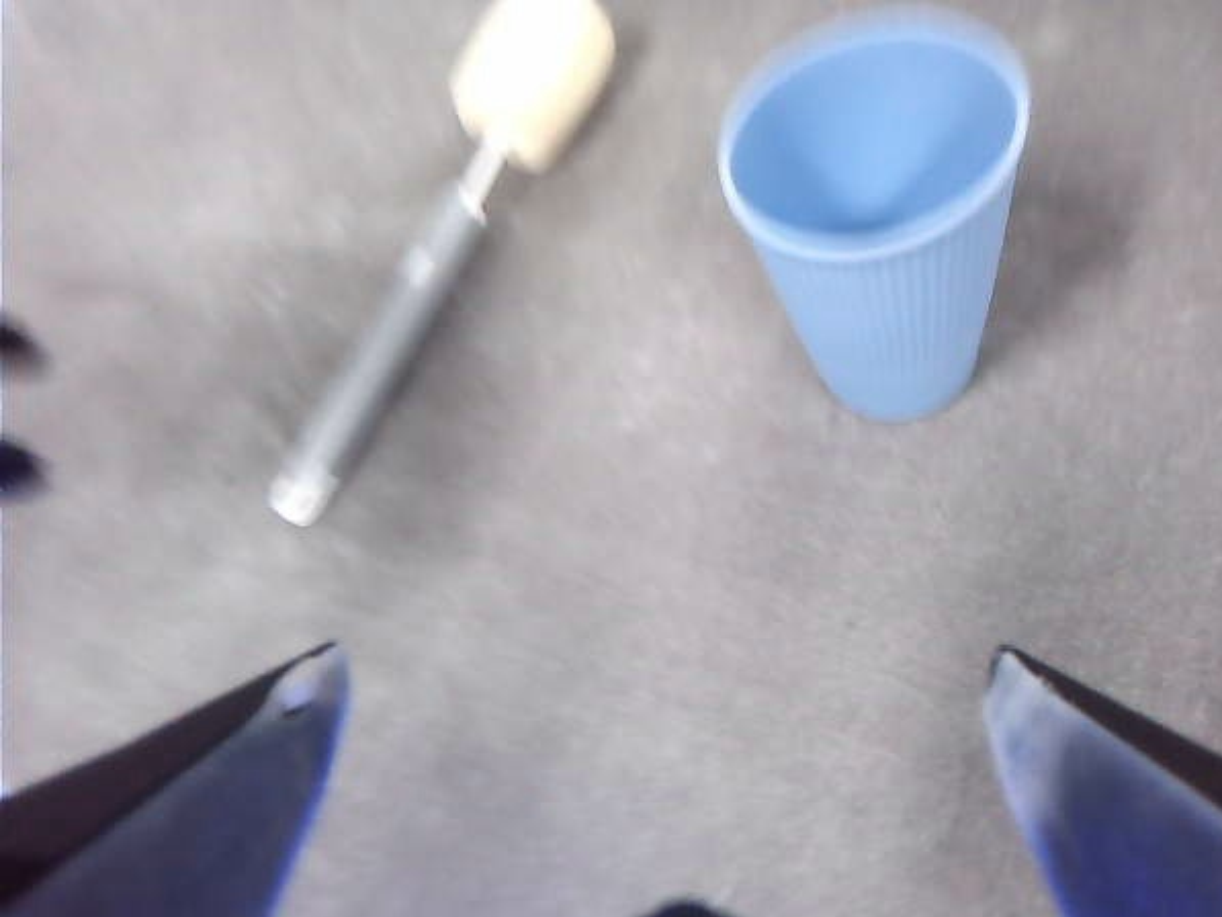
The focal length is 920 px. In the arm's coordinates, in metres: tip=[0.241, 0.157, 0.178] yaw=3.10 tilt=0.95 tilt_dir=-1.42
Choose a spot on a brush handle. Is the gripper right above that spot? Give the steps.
Brush handle: at (334, 434)
Spot straight below the gripper: (811, 871)
Offset right in the picture ≈ -0.186 m
Offset up in the picture ≈ 0.175 m
Picture right, in the arm's axes = (cos(yaw), sin(yaw)) = (cos(3.10), sin(3.10)) = (-0.999, 0.042)
Picture up, in the arm's axes = (-sin(yaw), cos(yaw)) = (-0.042, -0.999)
Move = offset right × picture right + offset up × picture up = -0.186 × (-0.999, 0.042) + 0.175 × (-0.042, -0.999) = (0.178, -0.183) m
Goal = tip + move = (0.241, 0.157) + (0.178, -0.183) = (0.419, -0.026) m
Distance to move = √(0.178² + (-0.183)²) = 0.255 m
Lined up (within 0.02 m)? 0.255 ≥ 0.02, so no
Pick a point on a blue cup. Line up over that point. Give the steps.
Blue cup: at (870, 144)
Spot straight below the gripper: (811, 871)
Offset right in the picture ≈ 0.044 m
Offset up in the picture ≈ 0.199 m
Picture right, in the arm's axes = (cos(yaw), sin(yaw)) = (cos(3.10), sin(3.10)) = (-0.999, 0.042)
Picture up, in the arm's axes = (-sin(yaw), cos(yaw)) = (-0.042, -0.999)
Move = offset right × picture right + offset up × picture up = 0.044 × (-0.999, 0.042) + 0.199 × (-0.042, -0.999) = (-0.052, -0.197) m
Goal = tip + move = (0.241, 0.157) + (-0.052, -0.197) = (0.189, -0.040) m
Distance to move = √((-0.052)² + (-0.197)²) = 0.204 m
Already lined up (within 0.02 m)? 0.204 ≥ 0.02, so no
